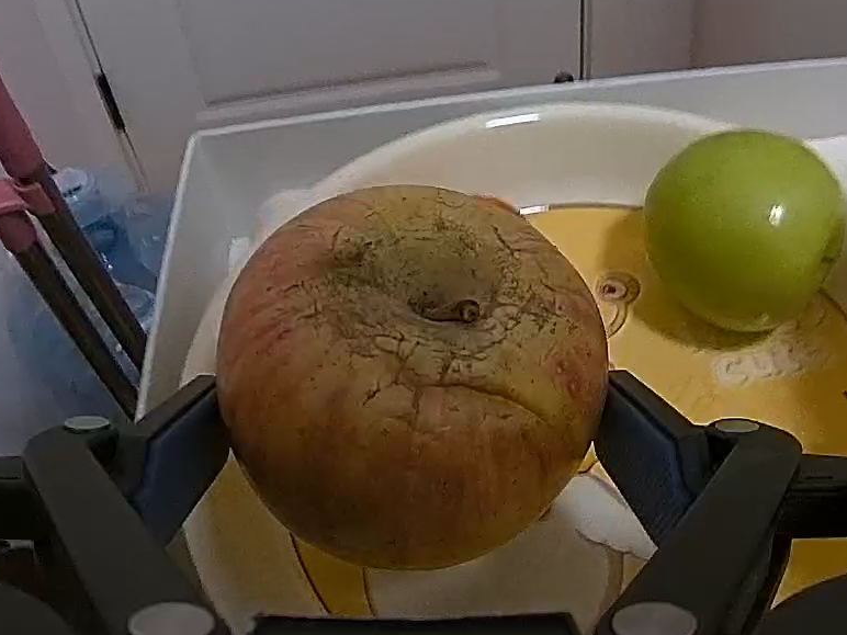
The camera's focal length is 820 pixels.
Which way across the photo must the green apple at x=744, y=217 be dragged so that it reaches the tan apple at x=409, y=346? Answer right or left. left
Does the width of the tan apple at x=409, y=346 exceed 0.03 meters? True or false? true
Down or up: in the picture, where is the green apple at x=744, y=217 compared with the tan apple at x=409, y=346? up
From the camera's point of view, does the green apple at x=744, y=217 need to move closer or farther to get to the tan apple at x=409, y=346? closer
